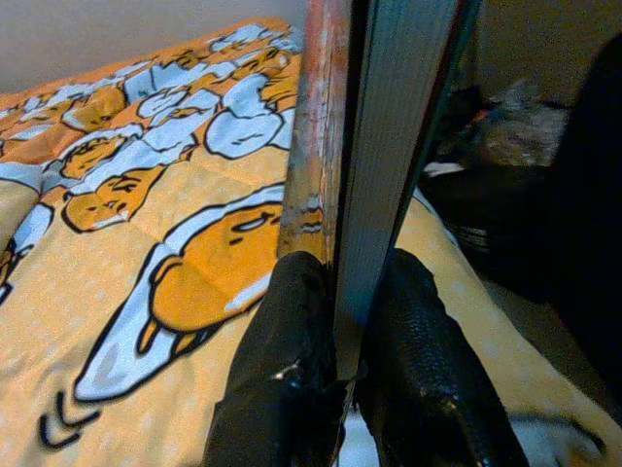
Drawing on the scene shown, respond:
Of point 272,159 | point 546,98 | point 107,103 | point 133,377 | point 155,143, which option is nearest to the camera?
point 133,377

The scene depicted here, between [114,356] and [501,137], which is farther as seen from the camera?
[501,137]

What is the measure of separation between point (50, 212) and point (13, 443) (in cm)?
30.8

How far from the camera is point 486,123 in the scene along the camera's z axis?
3.157 ft

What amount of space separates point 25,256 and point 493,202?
2.619 ft

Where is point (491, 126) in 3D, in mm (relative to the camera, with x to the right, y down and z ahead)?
(425, -244, 931)

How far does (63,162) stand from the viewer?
0.648 metres

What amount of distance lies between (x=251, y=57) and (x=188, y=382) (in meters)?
0.732

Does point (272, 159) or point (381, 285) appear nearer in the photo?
point (381, 285)

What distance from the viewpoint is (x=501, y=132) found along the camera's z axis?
91.1cm

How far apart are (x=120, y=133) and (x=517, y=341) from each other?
687 millimetres

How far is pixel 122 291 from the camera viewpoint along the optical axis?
13.06 inches

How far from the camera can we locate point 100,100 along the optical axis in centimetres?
79.7

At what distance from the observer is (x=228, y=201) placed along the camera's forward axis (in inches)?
15.20

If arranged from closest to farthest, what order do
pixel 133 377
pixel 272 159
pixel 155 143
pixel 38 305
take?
pixel 133 377, pixel 38 305, pixel 272 159, pixel 155 143

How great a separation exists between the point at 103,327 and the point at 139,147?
1.155ft

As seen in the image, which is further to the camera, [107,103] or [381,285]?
[107,103]

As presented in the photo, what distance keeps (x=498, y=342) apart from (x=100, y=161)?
1.945ft

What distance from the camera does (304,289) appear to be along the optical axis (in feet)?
0.236

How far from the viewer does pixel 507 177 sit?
2.664 ft

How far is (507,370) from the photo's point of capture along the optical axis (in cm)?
22.9

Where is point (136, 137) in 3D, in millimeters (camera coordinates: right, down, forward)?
(-290, -152, 645)

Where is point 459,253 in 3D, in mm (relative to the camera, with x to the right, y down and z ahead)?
(123, 20, 328)
